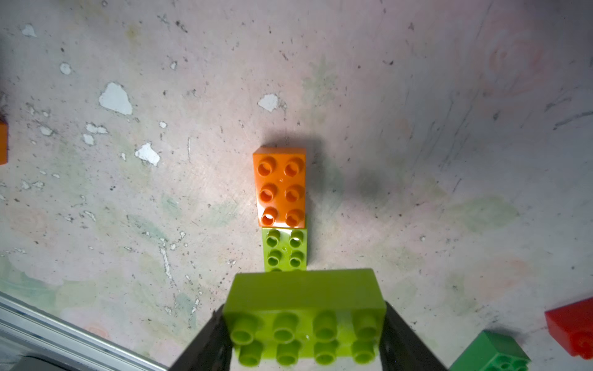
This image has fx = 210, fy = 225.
**Depth of the point at (526, 134) from the viewer? (in centimetres) Number only.**
13.1

**Checking: how far is the point at (526, 134) from the point at (73, 60)? (in centimetres) Number only.**
29.0

**Tell me: the point at (413, 348) or the point at (131, 58), which is nearer the camera?**
point at (413, 348)

**Work out how far the point at (225, 185) is from the camera's viewpoint. (in centimetres) Number only.**
15.6

**what depth is the point at (385, 177) at
(in centimetres) Number only.**
14.7

**Please determine how far apart the point at (225, 185) and the point at (141, 184) are. (in centimetres) Number only.**
6.6

